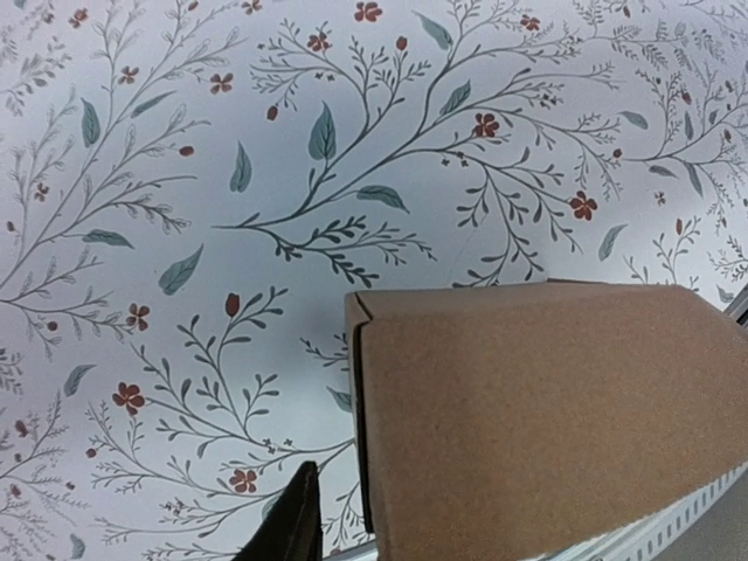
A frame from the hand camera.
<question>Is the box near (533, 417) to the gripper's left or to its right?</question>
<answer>right</answer>
